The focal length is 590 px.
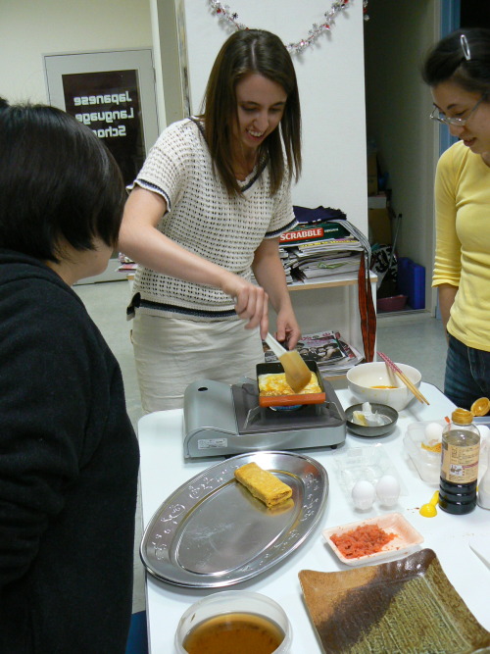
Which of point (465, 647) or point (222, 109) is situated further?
point (222, 109)

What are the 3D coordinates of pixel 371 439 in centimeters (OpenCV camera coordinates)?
(28, 25, 130)

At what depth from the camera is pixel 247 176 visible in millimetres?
1591

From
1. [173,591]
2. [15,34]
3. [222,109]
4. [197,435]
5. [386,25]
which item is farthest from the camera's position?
[15,34]

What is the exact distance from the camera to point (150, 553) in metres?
0.97

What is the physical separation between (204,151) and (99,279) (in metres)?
4.65

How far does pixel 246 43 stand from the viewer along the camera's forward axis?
1416mm

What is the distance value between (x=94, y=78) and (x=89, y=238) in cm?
524

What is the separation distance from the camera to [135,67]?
17.6 ft

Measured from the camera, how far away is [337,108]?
2.64 meters

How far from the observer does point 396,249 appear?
476 centimetres

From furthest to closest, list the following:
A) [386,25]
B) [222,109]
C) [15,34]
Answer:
[15,34] → [386,25] → [222,109]

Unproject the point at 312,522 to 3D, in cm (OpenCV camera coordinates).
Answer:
(11, 33, 100)

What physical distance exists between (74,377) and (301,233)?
6.64ft

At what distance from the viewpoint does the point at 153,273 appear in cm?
153

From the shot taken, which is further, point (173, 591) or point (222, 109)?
point (222, 109)

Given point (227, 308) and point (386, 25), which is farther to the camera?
point (386, 25)

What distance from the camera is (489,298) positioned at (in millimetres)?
1446

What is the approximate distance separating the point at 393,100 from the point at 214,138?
3.53 metres

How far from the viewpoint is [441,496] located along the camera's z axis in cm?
105

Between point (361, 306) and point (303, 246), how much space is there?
372mm

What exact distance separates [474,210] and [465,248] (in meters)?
0.11

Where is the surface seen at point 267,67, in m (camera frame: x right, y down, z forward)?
(0.05, -0.62, 1.41)
